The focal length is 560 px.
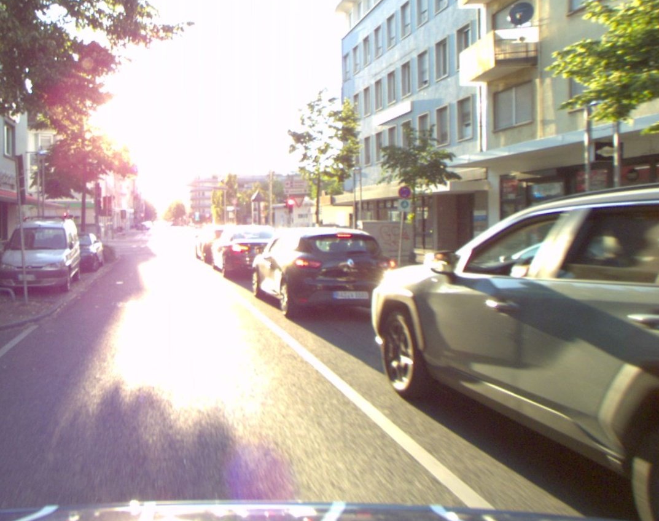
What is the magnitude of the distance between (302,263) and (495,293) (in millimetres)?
4431

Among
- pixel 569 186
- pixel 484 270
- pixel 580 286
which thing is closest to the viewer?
pixel 580 286

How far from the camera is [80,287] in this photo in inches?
532

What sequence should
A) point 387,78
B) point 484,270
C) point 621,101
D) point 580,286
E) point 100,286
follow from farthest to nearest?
point 387,78 → point 100,286 → point 621,101 → point 484,270 → point 580,286

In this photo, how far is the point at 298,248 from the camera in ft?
29.6

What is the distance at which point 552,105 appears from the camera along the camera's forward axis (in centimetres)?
2139

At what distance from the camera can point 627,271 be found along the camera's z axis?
128 inches

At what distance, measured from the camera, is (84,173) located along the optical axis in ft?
77.1

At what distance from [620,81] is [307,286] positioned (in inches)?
248

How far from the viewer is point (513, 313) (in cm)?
381

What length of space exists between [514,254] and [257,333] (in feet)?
16.5

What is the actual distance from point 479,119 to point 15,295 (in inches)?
775

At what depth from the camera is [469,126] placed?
26748mm

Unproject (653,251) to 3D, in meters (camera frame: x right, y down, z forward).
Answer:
(1.41, -0.06, 3.23)

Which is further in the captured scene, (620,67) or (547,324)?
(620,67)

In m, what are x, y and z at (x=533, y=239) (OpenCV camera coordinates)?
(1.13, -0.14, 3.94)

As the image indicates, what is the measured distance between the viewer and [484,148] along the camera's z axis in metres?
25.0

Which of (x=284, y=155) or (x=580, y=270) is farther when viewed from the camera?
(x=284, y=155)

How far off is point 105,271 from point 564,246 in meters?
17.4

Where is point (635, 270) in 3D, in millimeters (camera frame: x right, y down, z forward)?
(1343, 28, 3237)

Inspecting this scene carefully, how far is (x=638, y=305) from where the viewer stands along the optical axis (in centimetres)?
318

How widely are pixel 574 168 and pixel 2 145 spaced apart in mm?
20925
